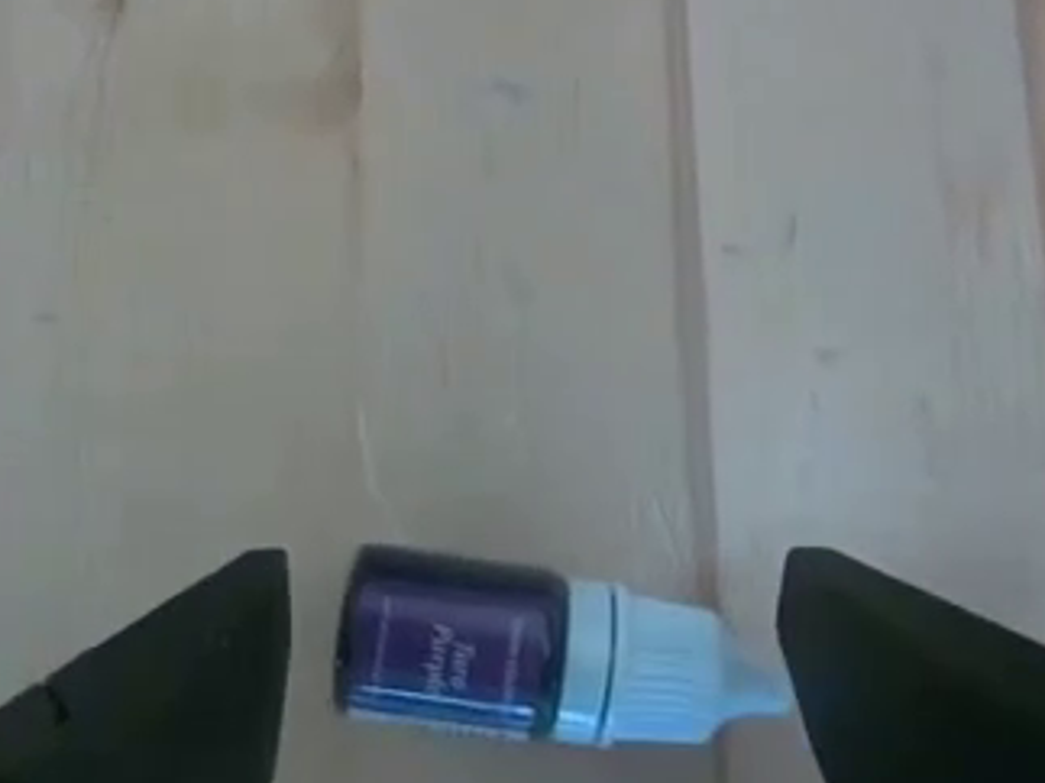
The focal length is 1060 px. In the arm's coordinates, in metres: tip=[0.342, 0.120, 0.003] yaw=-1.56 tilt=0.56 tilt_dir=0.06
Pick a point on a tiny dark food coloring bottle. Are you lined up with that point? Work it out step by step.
Tiny dark food coloring bottle: pixel (461, 642)
Where the gripper would land: (536, 590)
Gap right in the image ≈ -0.008 m
Gap up in the image ≈ -0.006 m
Image right, in the arm's axes = (cos(yaw), sin(yaw)) = (cos(-1.56), sin(-1.56)) = (0.011, -1.000)
Image up, in the arm's axes = (-sin(yaw), cos(yaw)) = (1.000, 0.011)
Move = gap right · image right + gap up · image up = -0.008 · (0.011, -1.000) + (-0.006) · (1.000, 0.011) = (-0.006, 0.008) m
Target = tip + move = (0.342, 0.120) + (-0.006, 0.008) = (0.336, 0.128) m
Length of the move = √((-0.006)² + 0.008²) = 0.010 m
Lined up (within 0.02 m)? 0.010 < 0.02, so yes
